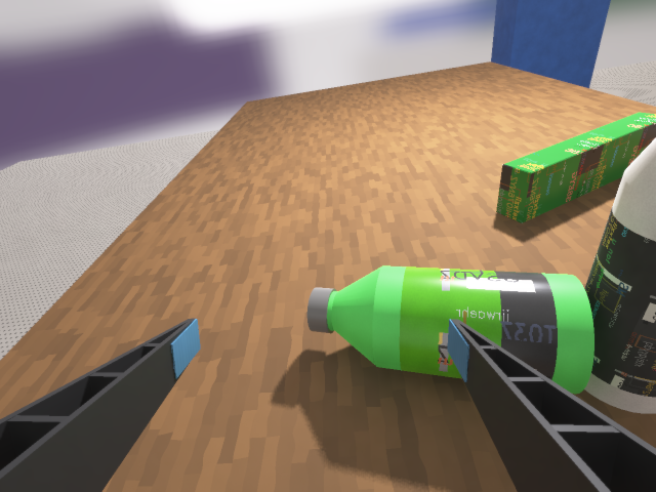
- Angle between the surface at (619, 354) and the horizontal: 90°
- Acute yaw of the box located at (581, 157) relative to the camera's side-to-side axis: 26°
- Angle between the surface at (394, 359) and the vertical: 4°
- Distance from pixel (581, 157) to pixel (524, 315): 250 millimeters
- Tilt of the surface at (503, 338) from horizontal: 55°
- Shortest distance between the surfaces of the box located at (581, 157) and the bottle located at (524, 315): 139 millimeters
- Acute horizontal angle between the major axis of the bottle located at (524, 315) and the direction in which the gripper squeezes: 14°
